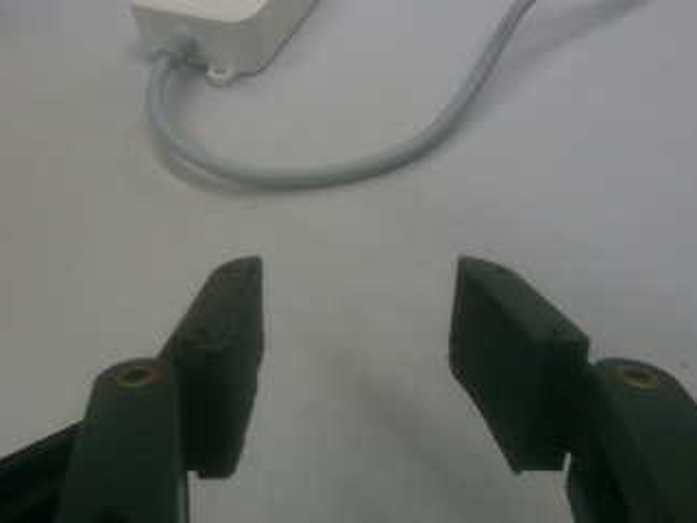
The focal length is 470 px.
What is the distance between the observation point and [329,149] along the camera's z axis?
20.0 cm

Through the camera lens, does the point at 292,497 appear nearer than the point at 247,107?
Yes

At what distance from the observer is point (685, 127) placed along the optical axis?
207 mm

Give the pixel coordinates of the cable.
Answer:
(312, 175)

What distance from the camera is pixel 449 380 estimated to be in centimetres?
14.7

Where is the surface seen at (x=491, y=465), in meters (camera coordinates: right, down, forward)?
(0.039, 0.057, 0.134)

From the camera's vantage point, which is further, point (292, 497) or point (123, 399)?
point (292, 497)

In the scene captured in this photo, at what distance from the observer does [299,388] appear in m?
0.145

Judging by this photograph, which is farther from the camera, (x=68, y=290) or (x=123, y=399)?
(x=68, y=290)

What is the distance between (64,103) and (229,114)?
0.084 meters

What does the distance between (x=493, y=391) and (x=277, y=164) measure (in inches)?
5.51

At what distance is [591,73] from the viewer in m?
0.227

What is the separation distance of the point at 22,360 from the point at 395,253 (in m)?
0.131

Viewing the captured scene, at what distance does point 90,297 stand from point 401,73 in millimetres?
169

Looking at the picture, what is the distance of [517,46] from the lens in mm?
238

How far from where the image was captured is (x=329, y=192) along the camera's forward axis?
187 mm

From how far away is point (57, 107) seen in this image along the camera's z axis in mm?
217

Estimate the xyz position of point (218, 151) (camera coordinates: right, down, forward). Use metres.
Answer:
(-0.056, -0.047, 0.200)
